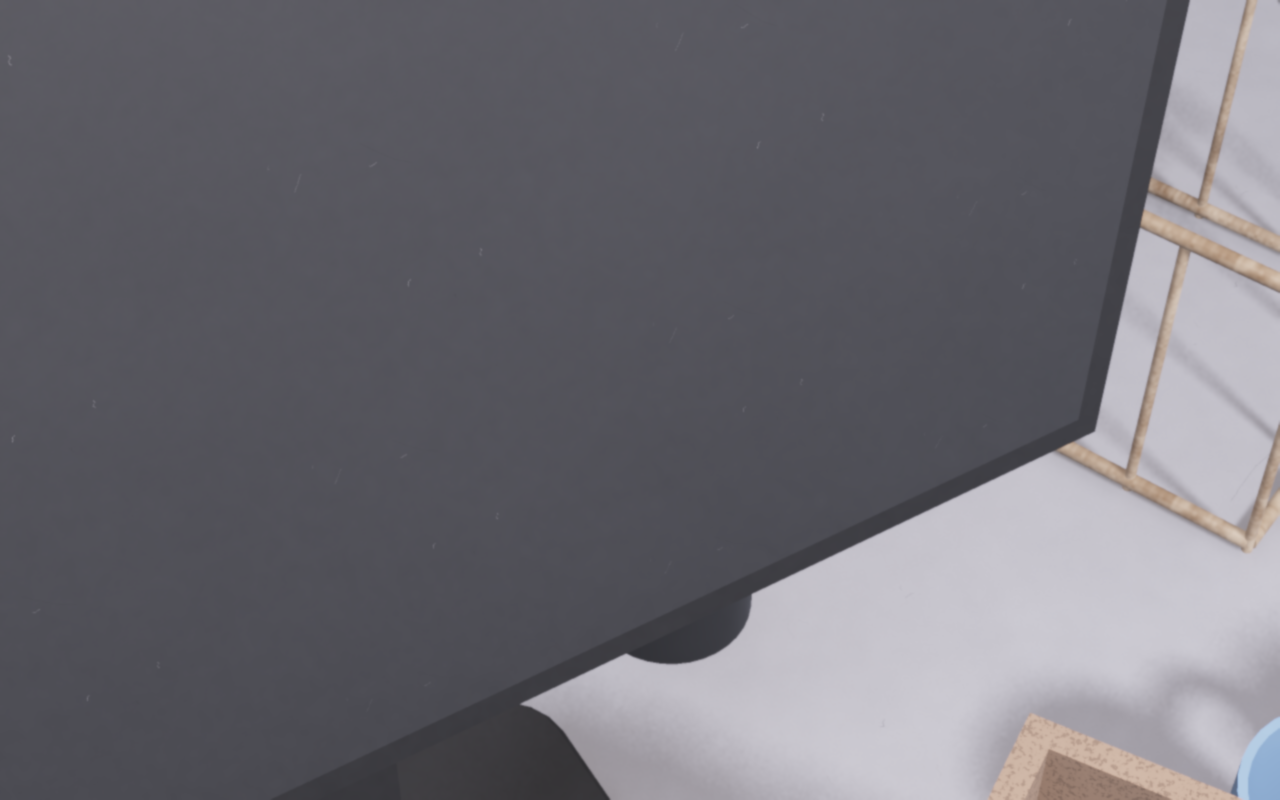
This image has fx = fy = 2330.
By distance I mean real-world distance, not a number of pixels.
The distance from point 447,173 to point 298,530 is 10 cm.
The distance from point 948,466 to point 1154,245 is 33 cm.
From where the picture was taken, point 927,170 is about 59 cm away.
Along the camera's viewing axis, point 298,530 is 56 cm out.
Relative to the camera, point 1154,245 is deeper than point 948,466 by 29 cm.
From the look of it, point 316,769 is 63 cm from the camera.
Of point 447,173 and point 961,501, the lower depth value goes to point 447,173.
